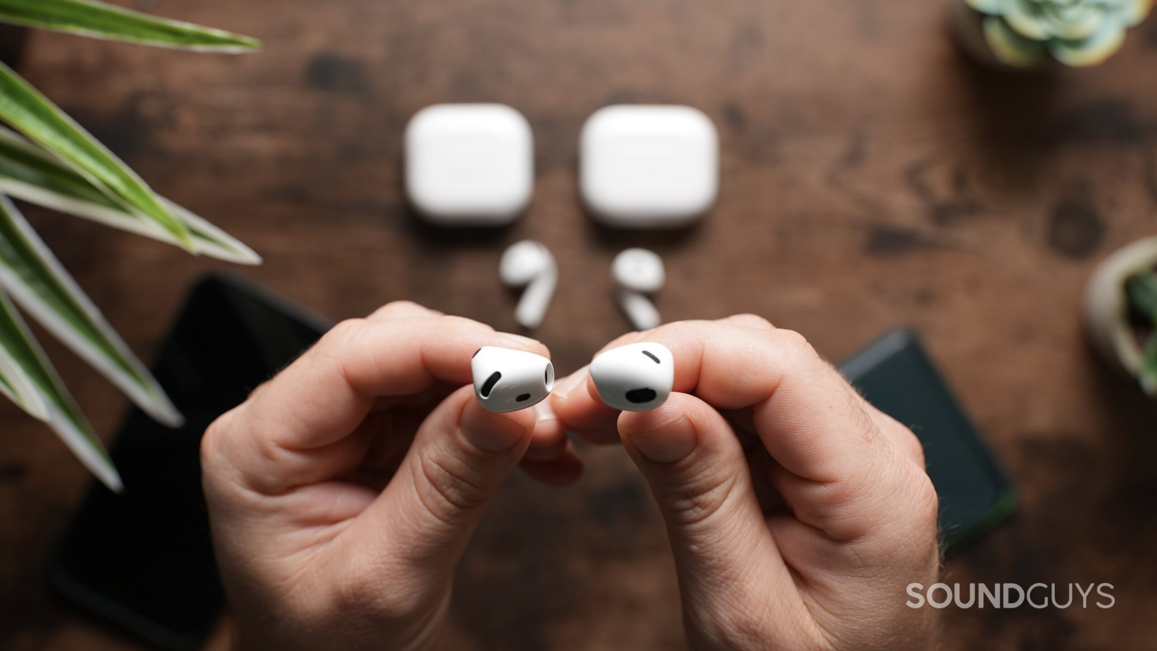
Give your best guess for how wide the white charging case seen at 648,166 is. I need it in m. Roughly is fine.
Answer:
0.05
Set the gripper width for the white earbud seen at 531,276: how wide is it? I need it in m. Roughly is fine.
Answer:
0.02
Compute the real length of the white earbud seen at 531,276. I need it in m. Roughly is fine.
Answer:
0.03
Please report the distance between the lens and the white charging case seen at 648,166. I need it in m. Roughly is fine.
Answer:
0.34
